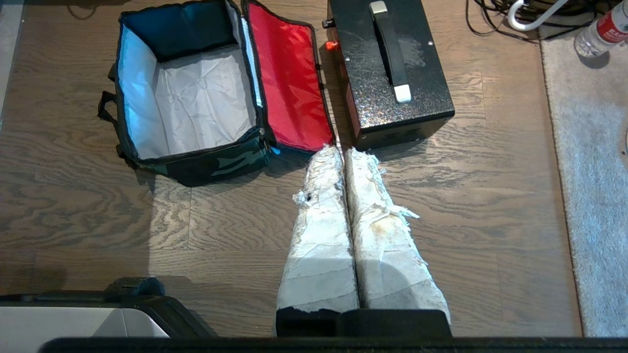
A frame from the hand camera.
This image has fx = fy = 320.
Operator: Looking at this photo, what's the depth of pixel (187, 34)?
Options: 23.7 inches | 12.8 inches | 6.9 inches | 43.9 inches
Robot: 23.7 inches
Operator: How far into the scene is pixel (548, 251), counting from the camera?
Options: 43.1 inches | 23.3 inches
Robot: 23.3 inches
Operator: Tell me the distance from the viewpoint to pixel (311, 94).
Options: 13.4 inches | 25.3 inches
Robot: 25.3 inches
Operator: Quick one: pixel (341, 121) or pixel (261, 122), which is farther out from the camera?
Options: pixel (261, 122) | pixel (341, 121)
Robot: pixel (341, 121)
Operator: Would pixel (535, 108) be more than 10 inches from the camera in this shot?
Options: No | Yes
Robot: Yes
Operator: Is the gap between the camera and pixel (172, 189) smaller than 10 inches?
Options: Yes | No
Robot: No
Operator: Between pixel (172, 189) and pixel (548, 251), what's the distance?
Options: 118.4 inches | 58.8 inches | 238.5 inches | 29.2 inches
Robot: 29.2 inches
